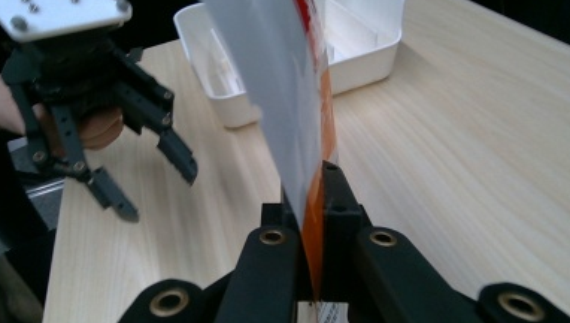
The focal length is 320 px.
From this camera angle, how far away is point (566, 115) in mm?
310

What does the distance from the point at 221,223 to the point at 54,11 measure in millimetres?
188

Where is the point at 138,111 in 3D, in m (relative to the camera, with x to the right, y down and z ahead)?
(-0.107, -0.036, 0.231)

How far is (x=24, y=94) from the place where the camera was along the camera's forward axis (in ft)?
0.664

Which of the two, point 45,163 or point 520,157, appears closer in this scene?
point 45,163

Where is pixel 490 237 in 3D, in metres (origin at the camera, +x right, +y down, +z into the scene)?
(0.150, 0.055, 0.240)

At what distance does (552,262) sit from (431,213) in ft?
0.259

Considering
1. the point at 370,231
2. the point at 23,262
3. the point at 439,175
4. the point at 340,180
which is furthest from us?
the point at 23,262

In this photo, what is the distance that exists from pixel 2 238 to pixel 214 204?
433 millimetres

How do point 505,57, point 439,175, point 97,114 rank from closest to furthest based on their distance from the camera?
point 97,114 < point 439,175 < point 505,57

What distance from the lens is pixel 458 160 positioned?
0.291 meters

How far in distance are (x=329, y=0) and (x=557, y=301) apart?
1.240 ft

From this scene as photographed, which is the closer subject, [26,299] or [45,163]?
[45,163]

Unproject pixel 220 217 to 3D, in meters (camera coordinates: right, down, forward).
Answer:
(-0.057, 0.049, 0.283)

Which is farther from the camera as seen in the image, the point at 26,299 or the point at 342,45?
the point at 342,45

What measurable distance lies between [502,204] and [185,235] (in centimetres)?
25.7

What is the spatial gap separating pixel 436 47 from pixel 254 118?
259 millimetres

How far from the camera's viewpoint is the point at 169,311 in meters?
0.054

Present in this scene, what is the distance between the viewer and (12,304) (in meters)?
0.320

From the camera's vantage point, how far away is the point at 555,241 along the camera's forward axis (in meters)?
0.232

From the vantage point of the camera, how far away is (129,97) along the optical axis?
0.754 ft

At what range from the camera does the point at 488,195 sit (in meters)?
0.263

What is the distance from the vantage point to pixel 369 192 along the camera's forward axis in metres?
0.281
